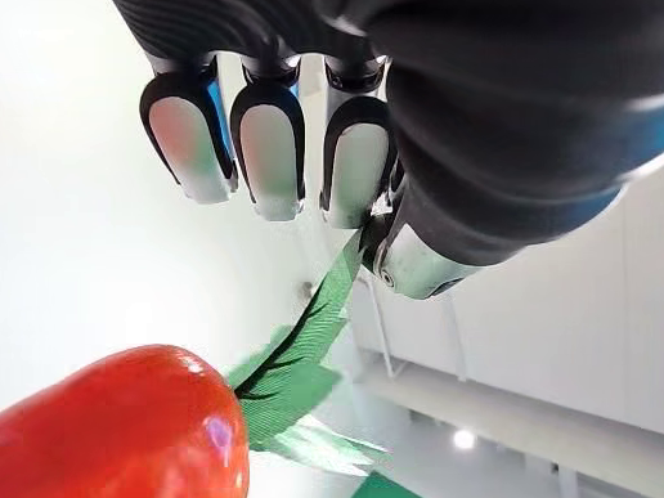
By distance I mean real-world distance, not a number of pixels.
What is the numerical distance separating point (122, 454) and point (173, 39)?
3.54 inches

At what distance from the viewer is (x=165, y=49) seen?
0.300ft

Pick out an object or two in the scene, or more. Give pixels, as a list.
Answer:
- green leaf [324,324]

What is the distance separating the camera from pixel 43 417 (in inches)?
3.17

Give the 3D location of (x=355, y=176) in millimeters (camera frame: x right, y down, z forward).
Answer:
(7, -20, 110)

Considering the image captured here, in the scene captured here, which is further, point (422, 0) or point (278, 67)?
point (278, 67)

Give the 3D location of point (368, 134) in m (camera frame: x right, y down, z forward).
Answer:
(0.009, -0.029, 0.101)

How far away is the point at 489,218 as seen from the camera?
0.245ft

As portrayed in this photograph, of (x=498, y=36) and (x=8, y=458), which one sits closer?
(x=498, y=36)

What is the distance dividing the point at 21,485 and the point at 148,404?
26 mm

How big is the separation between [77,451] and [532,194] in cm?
10.0

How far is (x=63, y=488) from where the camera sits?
72 millimetres

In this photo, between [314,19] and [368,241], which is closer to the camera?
[314,19]

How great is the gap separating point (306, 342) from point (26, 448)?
0.241 feet

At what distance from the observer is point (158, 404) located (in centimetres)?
8.7

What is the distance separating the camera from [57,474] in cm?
7.3

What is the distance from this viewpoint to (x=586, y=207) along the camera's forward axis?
0.242ft

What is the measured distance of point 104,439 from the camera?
79 millimetres
